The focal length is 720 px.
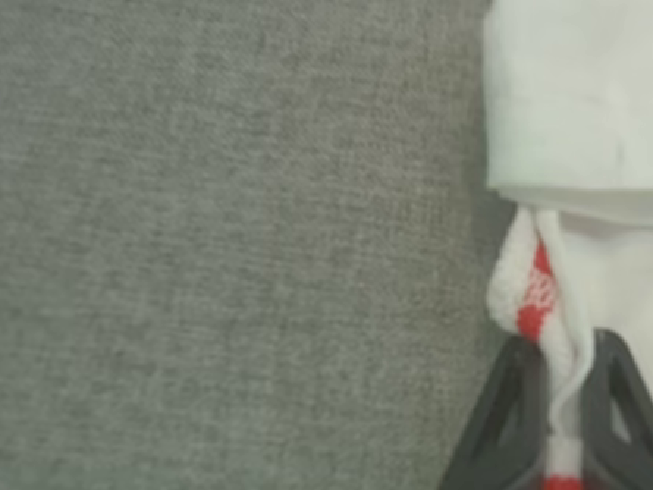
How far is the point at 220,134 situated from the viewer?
121mm

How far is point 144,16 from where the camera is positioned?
134 mm

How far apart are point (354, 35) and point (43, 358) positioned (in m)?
0.069

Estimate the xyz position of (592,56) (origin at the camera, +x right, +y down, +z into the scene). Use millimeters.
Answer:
(36, -27, 96)

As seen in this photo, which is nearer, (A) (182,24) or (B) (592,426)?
(B) (592,426)

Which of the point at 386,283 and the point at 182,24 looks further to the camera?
the point at 182,24

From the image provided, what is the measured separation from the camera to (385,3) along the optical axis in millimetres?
131

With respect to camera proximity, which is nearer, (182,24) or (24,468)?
(24,468)

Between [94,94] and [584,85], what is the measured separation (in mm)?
76

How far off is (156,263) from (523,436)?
6.0 centimetres

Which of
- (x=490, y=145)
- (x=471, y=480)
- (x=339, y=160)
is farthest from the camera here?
(x=339, y=160)

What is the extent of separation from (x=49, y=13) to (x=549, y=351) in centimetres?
10.0

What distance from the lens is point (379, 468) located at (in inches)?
3.81

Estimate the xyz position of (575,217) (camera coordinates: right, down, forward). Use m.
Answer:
(0.034, -0.004, 0.096)

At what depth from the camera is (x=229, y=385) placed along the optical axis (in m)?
0.104

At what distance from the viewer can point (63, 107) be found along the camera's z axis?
4.99 inches

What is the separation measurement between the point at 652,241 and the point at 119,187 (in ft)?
0.258

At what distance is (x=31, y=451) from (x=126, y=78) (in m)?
0.059

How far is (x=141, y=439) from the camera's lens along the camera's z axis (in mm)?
102

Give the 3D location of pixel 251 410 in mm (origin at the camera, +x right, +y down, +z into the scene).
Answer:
(-10, 22, 102)

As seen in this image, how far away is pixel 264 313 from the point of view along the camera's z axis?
0.107 m

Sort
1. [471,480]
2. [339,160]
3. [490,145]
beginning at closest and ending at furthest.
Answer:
[471,480] < [490,145] < [339,160]

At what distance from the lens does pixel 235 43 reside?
5.12 inches
